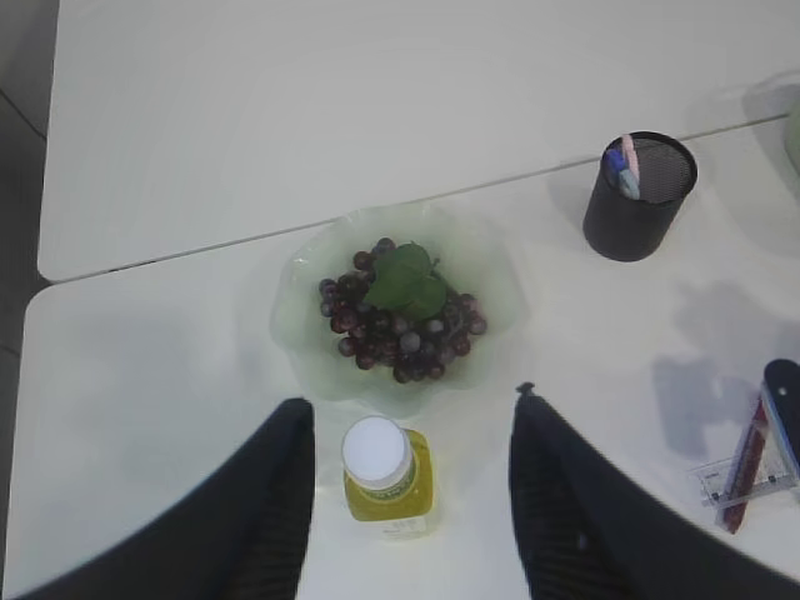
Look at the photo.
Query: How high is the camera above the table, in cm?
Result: 55.9
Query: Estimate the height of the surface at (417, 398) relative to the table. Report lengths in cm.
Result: 1.9
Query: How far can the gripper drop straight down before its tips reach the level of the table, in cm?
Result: 43.8
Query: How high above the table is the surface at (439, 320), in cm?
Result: 4.5
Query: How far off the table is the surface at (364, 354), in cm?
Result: 3.1
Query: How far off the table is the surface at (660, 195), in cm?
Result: 7.3
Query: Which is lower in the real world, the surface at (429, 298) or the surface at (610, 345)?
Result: surface at (610, 345)
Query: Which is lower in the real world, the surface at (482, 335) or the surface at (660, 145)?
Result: surface at (482, 335)
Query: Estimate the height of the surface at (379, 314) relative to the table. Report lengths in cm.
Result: 5.8
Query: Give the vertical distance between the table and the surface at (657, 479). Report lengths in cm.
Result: 0.0
